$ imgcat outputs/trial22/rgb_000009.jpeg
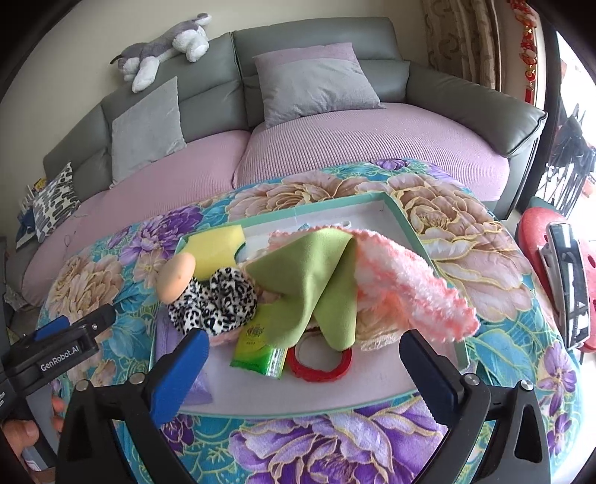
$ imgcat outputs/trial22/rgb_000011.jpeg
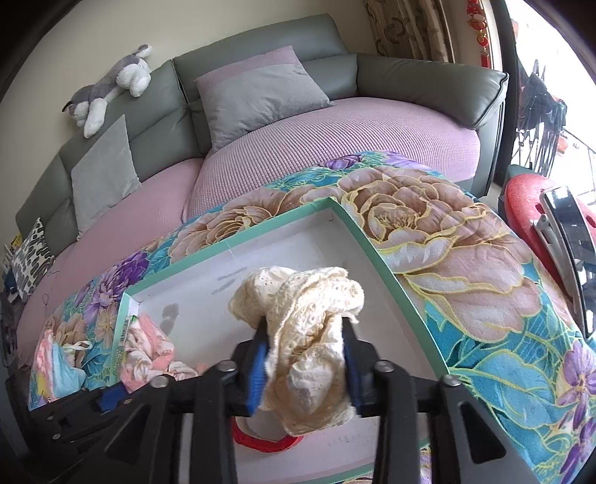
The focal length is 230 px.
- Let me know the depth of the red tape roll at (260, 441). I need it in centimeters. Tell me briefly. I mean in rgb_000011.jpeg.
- The depth is 11.6 cm.
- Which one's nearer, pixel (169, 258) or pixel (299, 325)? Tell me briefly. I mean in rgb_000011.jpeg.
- Pixel (299, 325).
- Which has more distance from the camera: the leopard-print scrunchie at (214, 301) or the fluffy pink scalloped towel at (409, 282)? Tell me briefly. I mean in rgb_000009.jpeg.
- The leopard-print scrunchie is farther.
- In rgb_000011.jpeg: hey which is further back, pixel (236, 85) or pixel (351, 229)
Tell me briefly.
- The more distant is pixel (236, 85).
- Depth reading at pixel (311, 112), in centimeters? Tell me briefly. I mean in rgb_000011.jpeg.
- Estimated at 58.5 cm.
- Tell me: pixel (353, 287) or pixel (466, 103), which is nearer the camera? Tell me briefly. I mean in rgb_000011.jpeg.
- It's pixel (353, 287).
